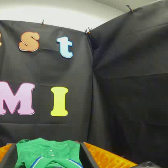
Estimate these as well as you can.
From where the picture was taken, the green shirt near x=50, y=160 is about 33.4 cm away.
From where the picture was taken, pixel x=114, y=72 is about 113.0 cm away.
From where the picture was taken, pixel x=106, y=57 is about 123.3 cm away.
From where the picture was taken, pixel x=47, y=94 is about 108.9 cm away.
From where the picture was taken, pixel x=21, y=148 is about 40.8 cm away.
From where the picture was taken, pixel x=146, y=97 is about 85.8 cm away.
